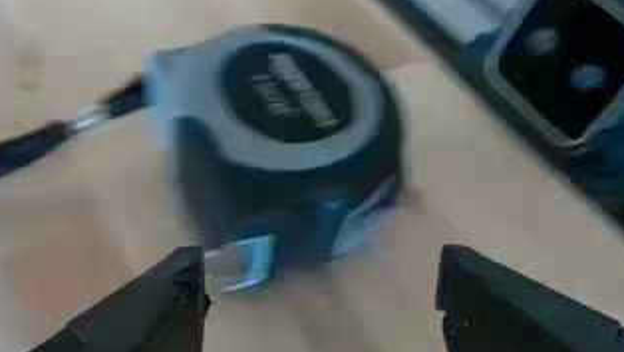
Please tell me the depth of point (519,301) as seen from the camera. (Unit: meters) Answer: 0.084 meters
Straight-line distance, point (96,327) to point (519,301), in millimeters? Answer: 52 millimeters
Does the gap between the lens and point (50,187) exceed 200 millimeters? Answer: no
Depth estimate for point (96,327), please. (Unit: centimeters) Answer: 7.2 centimeters
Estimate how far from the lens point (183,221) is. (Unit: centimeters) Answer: 16.3 centimeters
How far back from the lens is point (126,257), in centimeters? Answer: 15.2 centimeters
